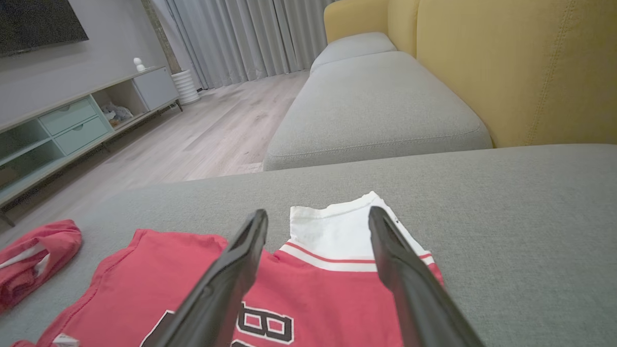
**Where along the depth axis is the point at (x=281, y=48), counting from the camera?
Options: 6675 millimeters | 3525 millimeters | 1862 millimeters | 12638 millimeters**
3525 millimeters

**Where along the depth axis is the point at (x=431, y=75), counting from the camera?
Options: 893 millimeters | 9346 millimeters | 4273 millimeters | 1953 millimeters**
893 millimeters

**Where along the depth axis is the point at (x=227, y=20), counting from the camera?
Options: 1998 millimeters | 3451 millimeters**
3451 millimeters

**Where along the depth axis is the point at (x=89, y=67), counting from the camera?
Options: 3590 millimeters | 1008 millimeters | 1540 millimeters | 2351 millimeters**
2351 millimeters

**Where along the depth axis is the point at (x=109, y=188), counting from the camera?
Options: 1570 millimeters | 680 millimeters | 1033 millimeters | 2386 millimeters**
1570 millimeters

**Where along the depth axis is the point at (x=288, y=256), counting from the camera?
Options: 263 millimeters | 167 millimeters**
263 millimeters

